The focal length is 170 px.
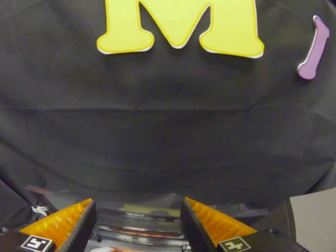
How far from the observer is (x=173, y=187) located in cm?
84.1

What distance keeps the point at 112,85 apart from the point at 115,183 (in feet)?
1.999

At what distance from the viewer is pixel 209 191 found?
882 millimetres

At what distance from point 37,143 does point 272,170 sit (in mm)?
1114

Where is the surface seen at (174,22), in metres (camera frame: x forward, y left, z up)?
(0.271, -0.023, 0.232)

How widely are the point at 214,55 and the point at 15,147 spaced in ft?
2.858

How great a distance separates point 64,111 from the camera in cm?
43.5

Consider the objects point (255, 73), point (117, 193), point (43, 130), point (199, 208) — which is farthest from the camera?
point (117, 193)

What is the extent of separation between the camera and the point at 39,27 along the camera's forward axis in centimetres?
23.1

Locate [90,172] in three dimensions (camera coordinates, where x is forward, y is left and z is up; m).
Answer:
(0.701, 0.352, -0.247)

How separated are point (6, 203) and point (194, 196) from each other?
117.8 centimetres

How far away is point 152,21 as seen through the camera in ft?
0.883

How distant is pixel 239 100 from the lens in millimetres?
444

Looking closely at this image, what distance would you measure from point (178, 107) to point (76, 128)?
331mm

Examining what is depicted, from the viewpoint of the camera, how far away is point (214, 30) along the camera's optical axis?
28.6 centimetres

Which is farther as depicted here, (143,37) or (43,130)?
(43,130)

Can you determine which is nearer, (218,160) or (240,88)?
(240,88)

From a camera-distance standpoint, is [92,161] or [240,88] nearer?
[240,88]

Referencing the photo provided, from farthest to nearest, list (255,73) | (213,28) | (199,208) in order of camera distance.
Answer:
(255,73)
(213,28)
(199,208)

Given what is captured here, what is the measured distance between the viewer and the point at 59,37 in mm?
268

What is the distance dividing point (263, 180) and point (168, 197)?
58.4 centimetres

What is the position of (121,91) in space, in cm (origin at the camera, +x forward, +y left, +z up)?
(39.8, 11.1, 9.8)

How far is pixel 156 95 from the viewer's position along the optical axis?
1.353 ft
